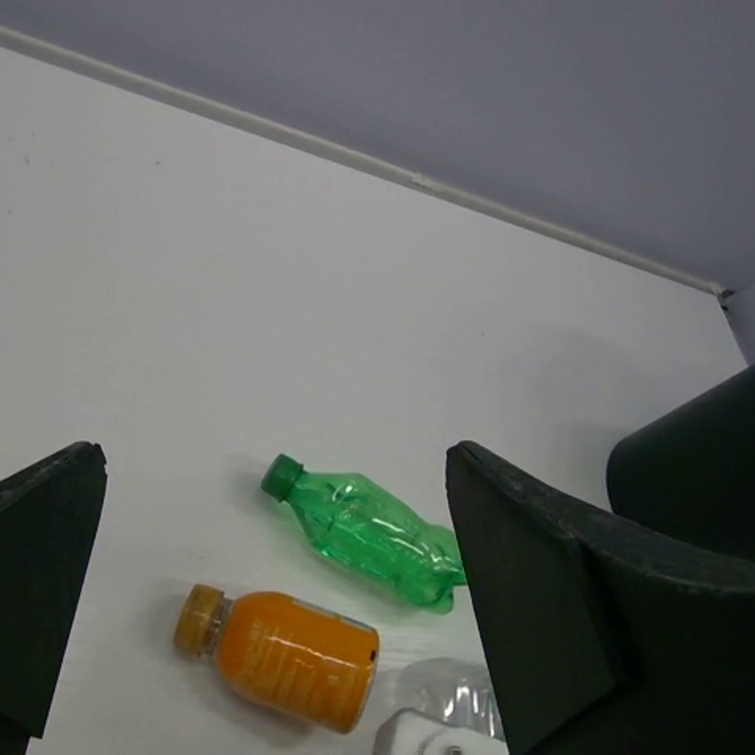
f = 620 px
<question>To pick up the bottle at <293, 656>, how wide is it across?</question>
<answer>about 2.4 in</answer>
<question>How far are the cap at <283, 472> and the bottle at <293, 656> from each other?</question>
<answer>about 4.9 in</answer>
<question>Work out how long the bottle at <293, 656> is.</question>
<answer>about 4.6 in</answer>
<question>Give me the range from the camera to the bottle at <293, 656>.</question>
<answer>about 13.6 in</answer>
<question>How far off is the cap at <283, 472> from whoever took this picture?</question>
<answer>about 16.9 in</answer>
